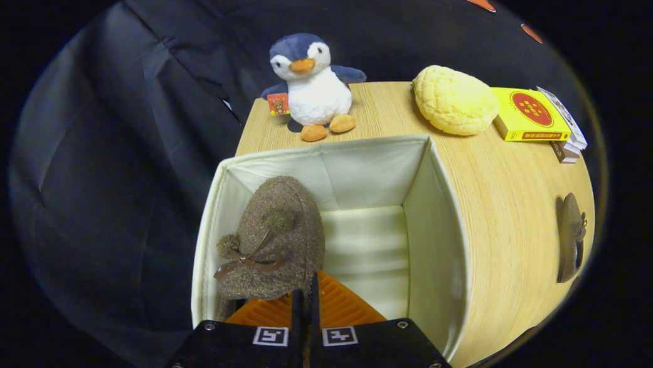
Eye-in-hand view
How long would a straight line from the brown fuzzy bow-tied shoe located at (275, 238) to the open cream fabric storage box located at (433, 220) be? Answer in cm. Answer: 13.3
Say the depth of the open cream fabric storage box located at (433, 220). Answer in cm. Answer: 16.4
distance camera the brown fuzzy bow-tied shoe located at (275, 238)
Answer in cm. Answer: 12.8
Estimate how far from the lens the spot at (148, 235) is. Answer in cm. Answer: 42.6
